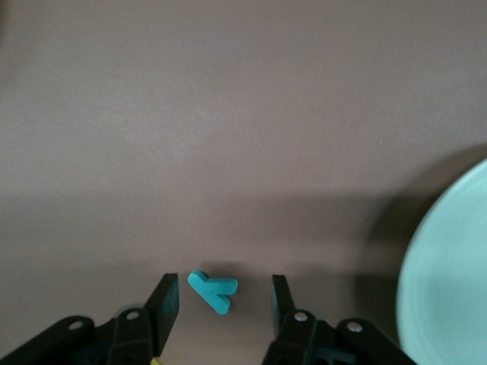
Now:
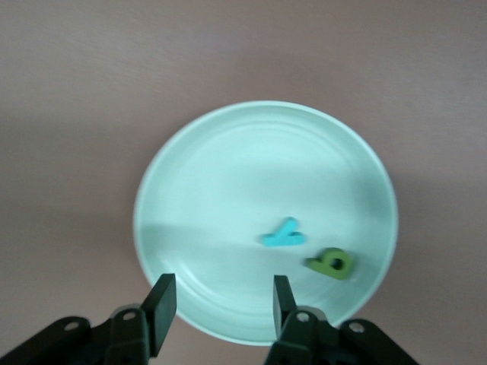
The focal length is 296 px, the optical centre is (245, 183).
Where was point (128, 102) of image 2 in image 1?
[348, 161]
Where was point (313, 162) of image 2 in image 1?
out of view
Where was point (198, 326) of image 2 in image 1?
out of view
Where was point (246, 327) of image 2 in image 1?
out of view
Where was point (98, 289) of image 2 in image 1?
out of view
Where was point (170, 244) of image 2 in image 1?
[428, 336]
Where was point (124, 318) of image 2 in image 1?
on the gripper
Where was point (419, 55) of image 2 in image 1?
out of view
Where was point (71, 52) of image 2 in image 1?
[275, 115]
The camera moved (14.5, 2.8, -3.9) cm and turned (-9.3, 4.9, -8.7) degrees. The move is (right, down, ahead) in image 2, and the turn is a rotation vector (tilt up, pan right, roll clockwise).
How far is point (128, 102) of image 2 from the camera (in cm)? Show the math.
Same point in image 1: (348, 161)
Lens distortion: small
With the camera's turn undone = (348, 161) rotated by (9.3, -4.9, 8.7) degrees = (328, 127)
Shift in x = 328 - 128 = 200 px
Pixels from centre = 328 - 245 = 83 px
Depth = (focal length * move right - pixels from centre * move ahead) / shift = (296 * 14.5 - 83 * (-3.9)) / 200 = (4292 - (-323.7)) / 200 = 4615.7 / 200 = 23.1 cm
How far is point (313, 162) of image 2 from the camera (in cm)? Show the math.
Same point in image 1: out of view, so can't triangulate
Depth by eye: about 22.8 cm
